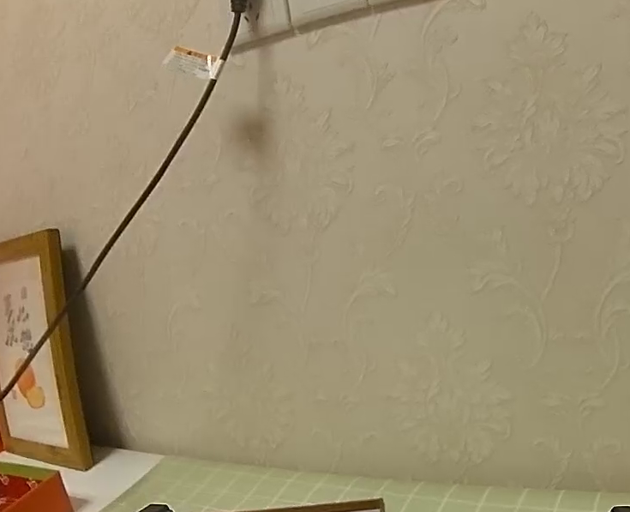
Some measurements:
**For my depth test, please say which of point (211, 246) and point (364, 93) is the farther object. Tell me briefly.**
Point (211, 246) is more distant.

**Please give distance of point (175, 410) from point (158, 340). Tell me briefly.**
9.6 centimeters

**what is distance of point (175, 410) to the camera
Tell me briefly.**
Maybe 82.2 centimeters.

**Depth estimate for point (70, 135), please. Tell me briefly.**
Depth: 82.1 centimeters.

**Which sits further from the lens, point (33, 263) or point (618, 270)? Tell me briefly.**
Point (33, 263) is further.

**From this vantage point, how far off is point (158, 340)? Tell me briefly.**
It's 81.0 centimeters away.

